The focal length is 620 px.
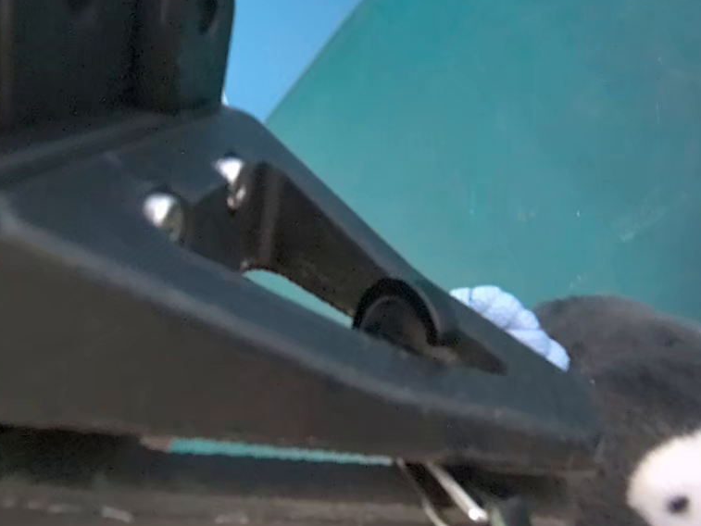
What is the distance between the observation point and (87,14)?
7.5 centimetres

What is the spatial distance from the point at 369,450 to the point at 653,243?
0.740 feet

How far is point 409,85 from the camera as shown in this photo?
16.59 inches

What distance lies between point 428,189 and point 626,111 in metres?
0.12

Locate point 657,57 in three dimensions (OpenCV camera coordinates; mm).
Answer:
(141, -86, 286)

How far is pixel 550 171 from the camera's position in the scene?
11.92 inches

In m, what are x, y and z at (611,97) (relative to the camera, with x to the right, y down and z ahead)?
(0.124, -0.072, 0.296)

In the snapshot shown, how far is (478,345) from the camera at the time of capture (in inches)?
3.11

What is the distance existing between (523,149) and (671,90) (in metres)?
0.07

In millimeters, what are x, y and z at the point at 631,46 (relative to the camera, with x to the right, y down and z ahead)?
(135, -95, 300)

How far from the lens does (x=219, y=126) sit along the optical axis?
0.301 ft

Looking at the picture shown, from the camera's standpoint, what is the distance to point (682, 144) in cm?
25.8

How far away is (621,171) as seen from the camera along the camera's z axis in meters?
0.27

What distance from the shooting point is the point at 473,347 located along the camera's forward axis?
0.08 meters

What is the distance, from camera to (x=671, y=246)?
24.1 cm
